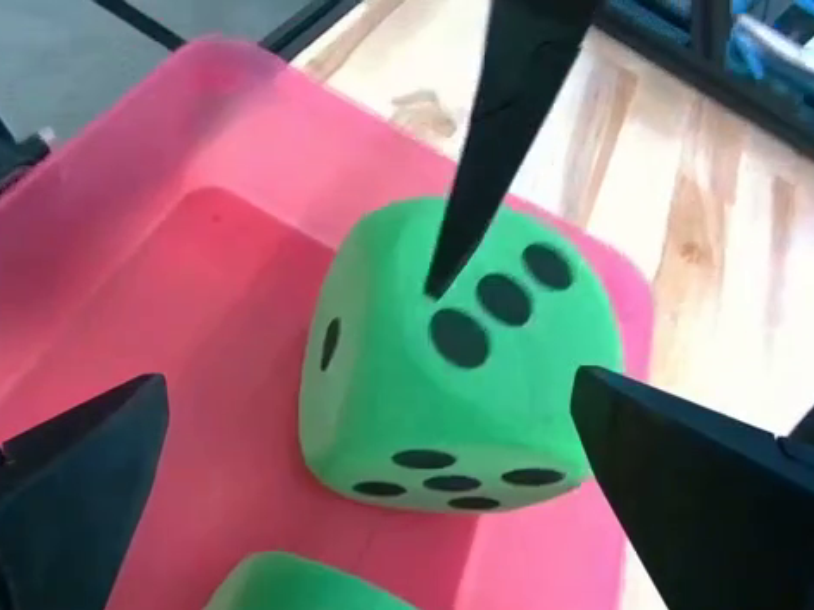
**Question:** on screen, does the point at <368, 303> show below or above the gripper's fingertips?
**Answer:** above

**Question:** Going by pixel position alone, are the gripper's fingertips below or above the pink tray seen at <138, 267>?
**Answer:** below

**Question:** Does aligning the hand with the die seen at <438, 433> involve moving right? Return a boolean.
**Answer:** true

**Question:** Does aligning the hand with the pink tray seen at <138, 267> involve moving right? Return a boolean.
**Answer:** false

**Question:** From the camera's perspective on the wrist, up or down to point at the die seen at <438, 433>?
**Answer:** down

